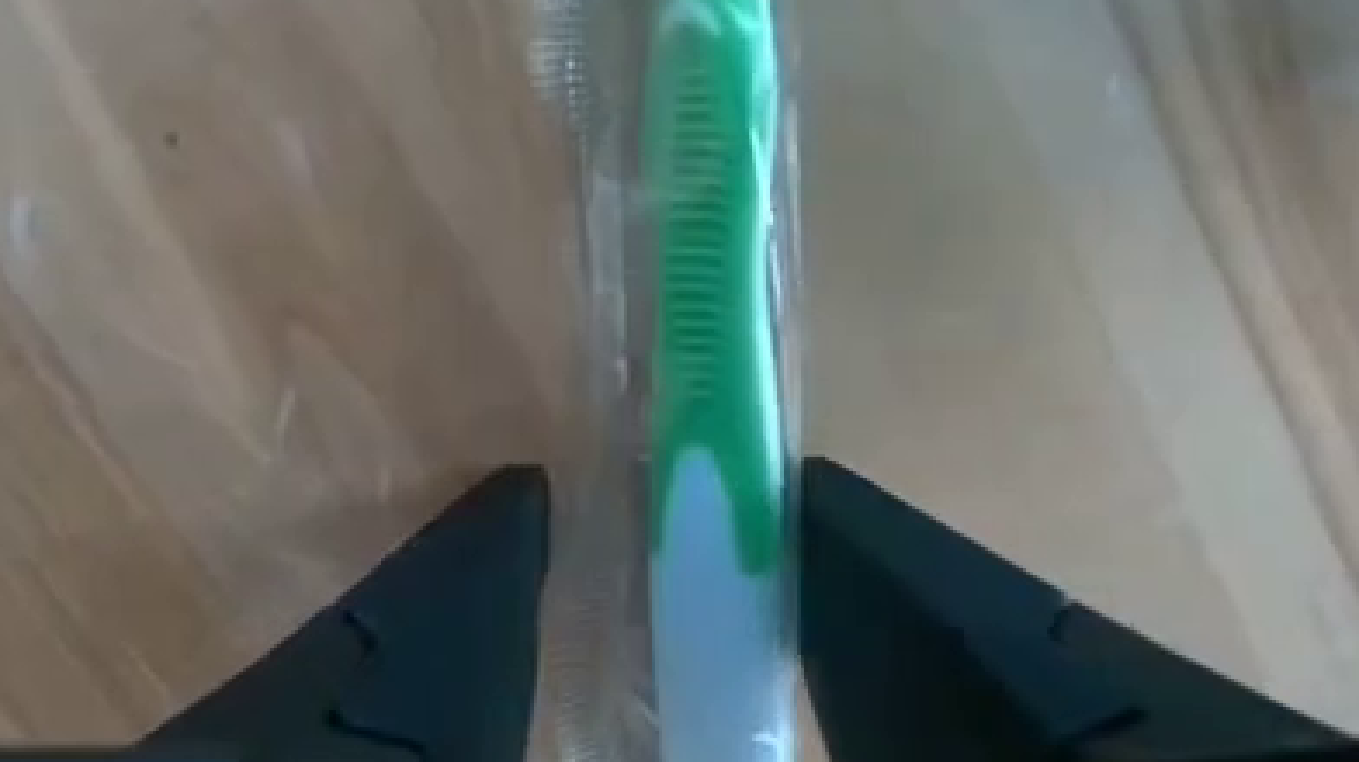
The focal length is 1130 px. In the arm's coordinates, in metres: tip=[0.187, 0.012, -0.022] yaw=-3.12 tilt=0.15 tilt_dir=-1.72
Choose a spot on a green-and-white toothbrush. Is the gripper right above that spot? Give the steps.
Green-and-white toothbrush: at (705, 344)
Going straight down, the gripper lands at: (678, 497)
Offset right in the picture ≈ 0.000 m
Offset up in the picture ≈ 0.019 m
Picture right, in the arm's axes = (cos(yaw), sin(yaw)) = (cos(-3.12), sin(-3.12)) = (-1.000, -0.022)
Picture up, in the arm's axes = (-sin(yaw), cos(yaw)) = (0.022, -1.000)
Move = offset right · picture right + offset up · picture up = 0.000 · (-1.000, -0.022) + 0.019 · (0.022, -1.000) = (0.000, -0.019) m
New position = tip + move = (0.187, 0.012) + (0.000, -0.019) = (0.187, -0.007) m
Length of the move = √(0.000² + (-0.019)²) = 0.019 m
Lined up (within 0.02 m)? 0.019 < 0.02, so yes
